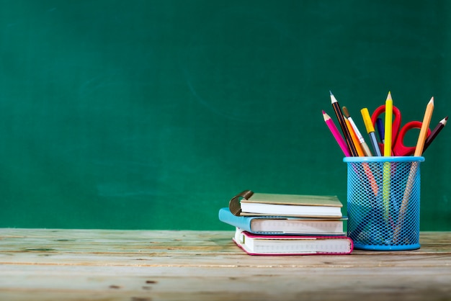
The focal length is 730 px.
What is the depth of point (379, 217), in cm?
78.7
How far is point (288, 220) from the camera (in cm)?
75.6
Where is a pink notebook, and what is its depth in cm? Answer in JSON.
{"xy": [292, 243], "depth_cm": 75.7}
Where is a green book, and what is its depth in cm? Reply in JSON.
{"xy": [285, 204], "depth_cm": 76.1}
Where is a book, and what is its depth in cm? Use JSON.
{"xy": [283, 224], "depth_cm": 75.6}
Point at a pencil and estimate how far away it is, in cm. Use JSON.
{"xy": [413, 169], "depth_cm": 79.0}
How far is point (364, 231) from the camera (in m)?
0.80
